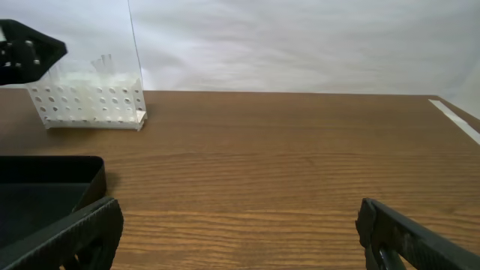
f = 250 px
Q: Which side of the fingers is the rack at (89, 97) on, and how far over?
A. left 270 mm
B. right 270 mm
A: A
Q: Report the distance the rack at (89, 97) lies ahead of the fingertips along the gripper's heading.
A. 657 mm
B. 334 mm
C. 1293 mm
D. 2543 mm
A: B
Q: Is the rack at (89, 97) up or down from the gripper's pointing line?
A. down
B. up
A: A
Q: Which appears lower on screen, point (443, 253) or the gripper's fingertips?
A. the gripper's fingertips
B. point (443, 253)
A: B
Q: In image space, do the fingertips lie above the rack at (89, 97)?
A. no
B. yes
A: A
